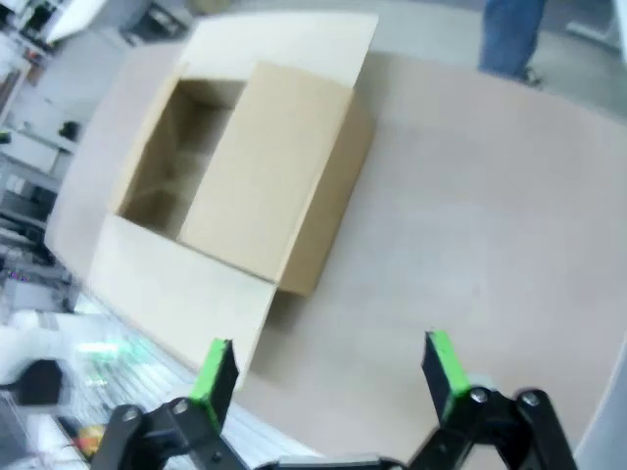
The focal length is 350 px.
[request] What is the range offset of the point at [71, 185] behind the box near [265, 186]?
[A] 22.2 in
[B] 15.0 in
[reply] [B]
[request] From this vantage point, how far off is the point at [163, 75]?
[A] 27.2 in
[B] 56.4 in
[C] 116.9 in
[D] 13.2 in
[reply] [A]
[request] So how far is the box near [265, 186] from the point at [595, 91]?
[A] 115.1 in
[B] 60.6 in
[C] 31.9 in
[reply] [B]
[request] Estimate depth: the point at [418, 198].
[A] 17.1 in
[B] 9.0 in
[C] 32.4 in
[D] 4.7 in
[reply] [A]
